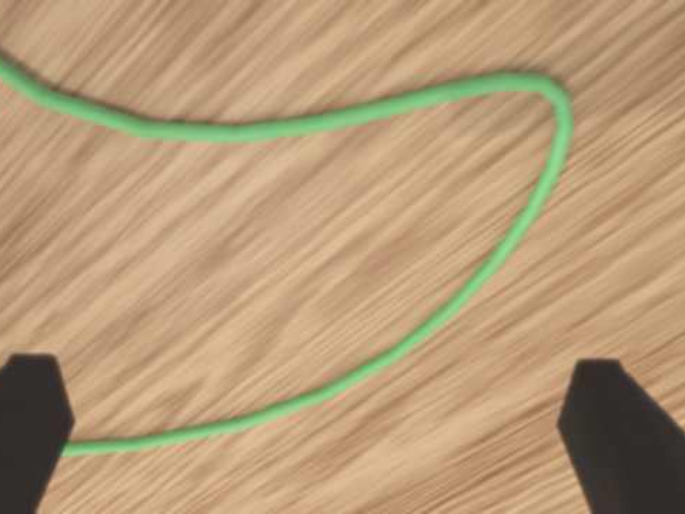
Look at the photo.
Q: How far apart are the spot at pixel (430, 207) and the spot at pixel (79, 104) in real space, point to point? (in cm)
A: 7.9 cm
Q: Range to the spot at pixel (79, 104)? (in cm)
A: 12.7 cm
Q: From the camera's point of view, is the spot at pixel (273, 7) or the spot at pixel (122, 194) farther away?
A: the spot at pixel (122, 194)
